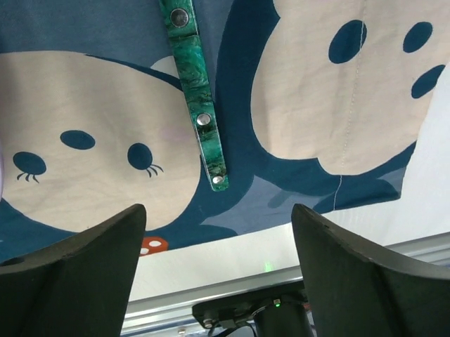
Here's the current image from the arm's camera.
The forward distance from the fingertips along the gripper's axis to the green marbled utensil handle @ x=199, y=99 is 2.5 cm.
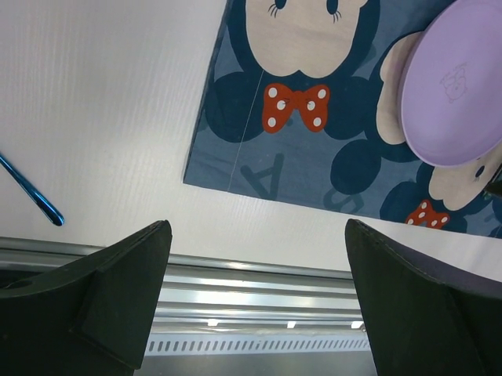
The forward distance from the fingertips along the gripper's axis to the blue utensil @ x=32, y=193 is 9.6 cm.
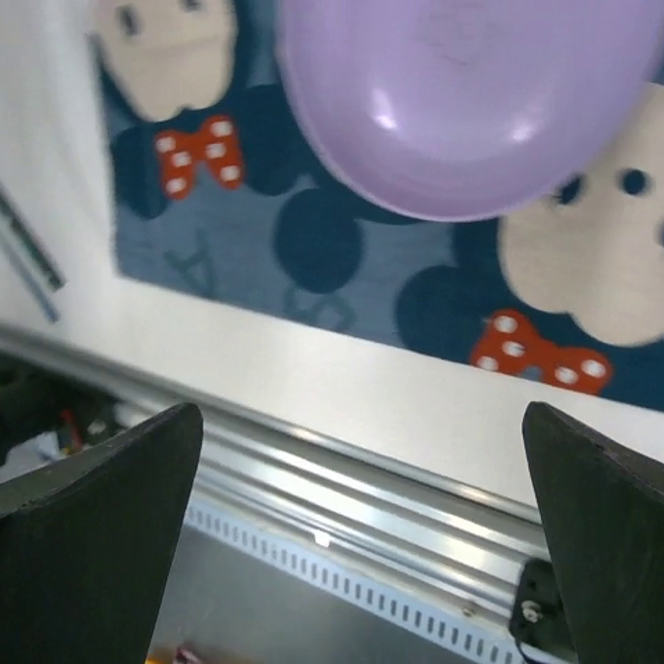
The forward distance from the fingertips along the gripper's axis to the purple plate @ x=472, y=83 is 21.1 cm.
